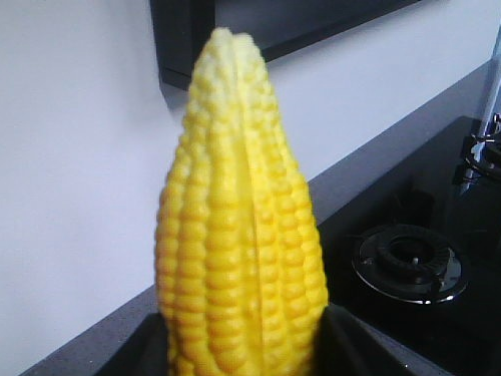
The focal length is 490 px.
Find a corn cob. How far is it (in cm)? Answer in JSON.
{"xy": [241, 293], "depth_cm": 10.3}
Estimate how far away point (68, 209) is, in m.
0.535
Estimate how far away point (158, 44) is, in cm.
52.8
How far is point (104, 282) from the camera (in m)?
0.609
